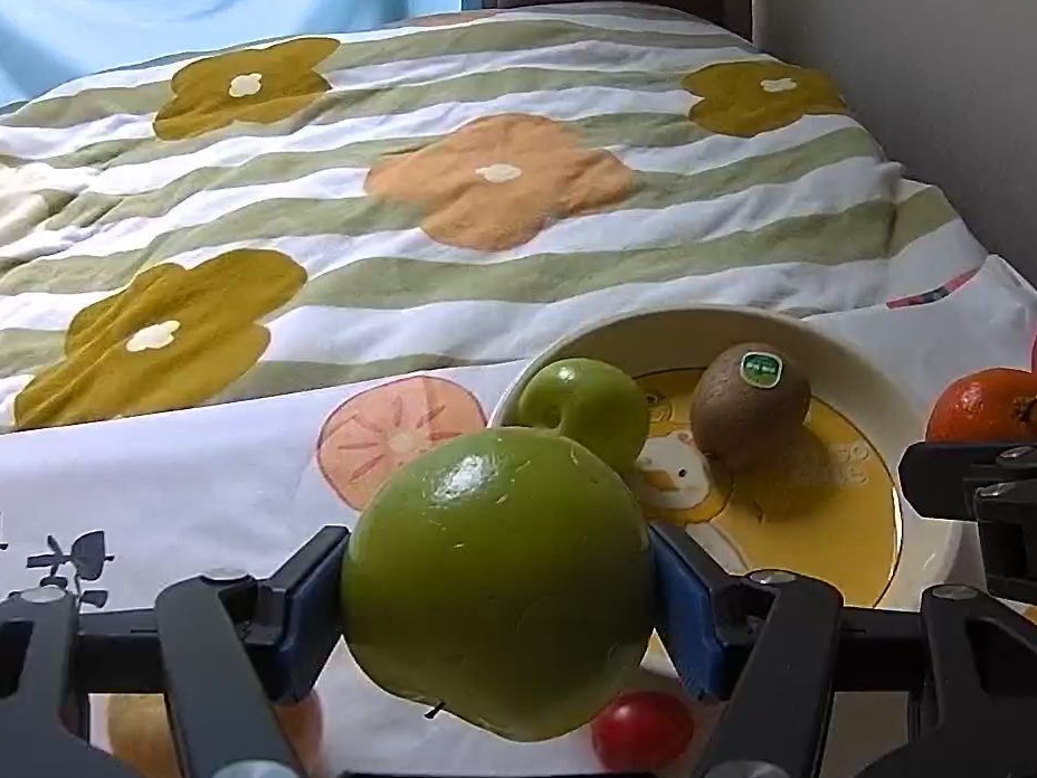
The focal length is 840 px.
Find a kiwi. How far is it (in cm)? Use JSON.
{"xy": [748, 408], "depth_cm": 33.9}
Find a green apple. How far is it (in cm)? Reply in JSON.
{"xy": [500, 565], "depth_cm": 11.5}
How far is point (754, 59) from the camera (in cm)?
113.8
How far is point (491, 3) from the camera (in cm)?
146.8
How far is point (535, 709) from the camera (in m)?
0.12
